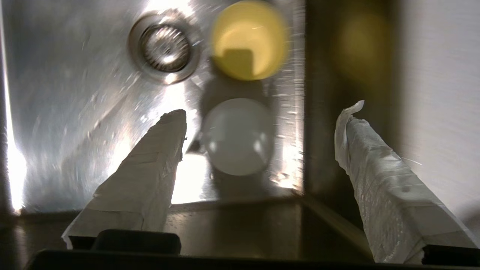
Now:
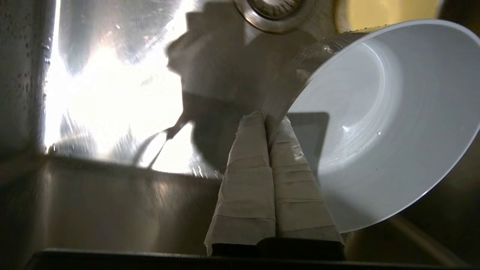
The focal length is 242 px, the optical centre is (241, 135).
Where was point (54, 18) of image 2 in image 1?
[6, 111]
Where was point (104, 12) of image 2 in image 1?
[43, 98]
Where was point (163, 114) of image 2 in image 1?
[104, 163]
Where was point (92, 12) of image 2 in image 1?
[34, 100]
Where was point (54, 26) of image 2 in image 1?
[7, 116]
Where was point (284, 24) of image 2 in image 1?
[185, 71]
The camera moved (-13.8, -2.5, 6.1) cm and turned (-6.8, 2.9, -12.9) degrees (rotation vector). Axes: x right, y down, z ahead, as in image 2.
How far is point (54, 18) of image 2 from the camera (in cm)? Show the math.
Match in image 1: (6, 111)
Lens distortion: small
Corrected for the turn = (6, 111) rotated by (6.8, -2.9, 12.9) degrees = (-12, 21)
Disparity in x = -12 − 54 = -66 px
Pixels from centre = -12 − 241 = -253 px
Depth = (focal length × move right − pixels from centre × move ahead) ÷ disparity = (242 × (-13.8) − (-253) × 6.1) ÷ (-66) = (-3339.6 − (-1543.3)) ÷ (-66) = -1796.3 ÷ (-66) = 27.2 cm
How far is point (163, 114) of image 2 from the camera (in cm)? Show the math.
Match in image 1: (104, 163)
Lens distortion: small
Corrected for the turn = (104, 163) rotated by (6.8, -2.9, 12.9) degrees = (88, 101)
Disparity in x = 88 − 163 = -75 px
Pixels from centre = 88 − 241 = -153 px
Depth = (focal length × move right − pixels from centre × move ahead) ÷ disparity = (242 × (-13.8) − (-153) × 6.1) ÷ (-75) = (-3339.6 − (-933.3)) ÷ (-75) = -2406.3 ÷ (-75) = 32.1 cm
